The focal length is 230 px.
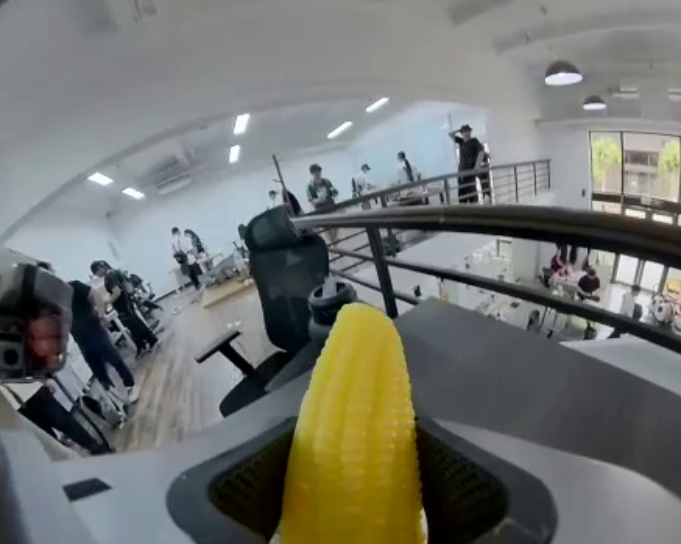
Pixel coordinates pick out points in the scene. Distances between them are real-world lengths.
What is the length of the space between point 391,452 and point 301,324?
1015mm

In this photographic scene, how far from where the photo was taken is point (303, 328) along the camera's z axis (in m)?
1.047

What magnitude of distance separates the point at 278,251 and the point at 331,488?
1.005 m

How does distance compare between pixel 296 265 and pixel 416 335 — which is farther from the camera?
pixel 296 265

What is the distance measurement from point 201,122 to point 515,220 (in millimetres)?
2459

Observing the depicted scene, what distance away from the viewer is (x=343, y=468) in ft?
0.202

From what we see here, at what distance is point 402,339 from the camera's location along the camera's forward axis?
561 millimetres

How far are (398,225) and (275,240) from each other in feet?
1.631

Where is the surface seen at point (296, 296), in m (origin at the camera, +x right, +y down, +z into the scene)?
(-0.190, 0.106, 1.020)

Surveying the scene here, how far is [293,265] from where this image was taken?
0.984m

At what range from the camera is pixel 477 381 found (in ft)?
1.237

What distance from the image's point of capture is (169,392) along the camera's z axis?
212.9 cm

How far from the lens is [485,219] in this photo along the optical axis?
53.2cm

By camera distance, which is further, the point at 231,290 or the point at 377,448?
the point at 231,290

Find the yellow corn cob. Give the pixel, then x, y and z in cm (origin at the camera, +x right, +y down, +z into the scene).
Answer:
(354, 493), at (0.3, 7.2, 5.7)

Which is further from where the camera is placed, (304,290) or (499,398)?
(304,290)

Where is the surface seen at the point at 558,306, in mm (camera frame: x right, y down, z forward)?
(525, 64, 434)

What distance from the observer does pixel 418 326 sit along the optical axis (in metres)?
0.587
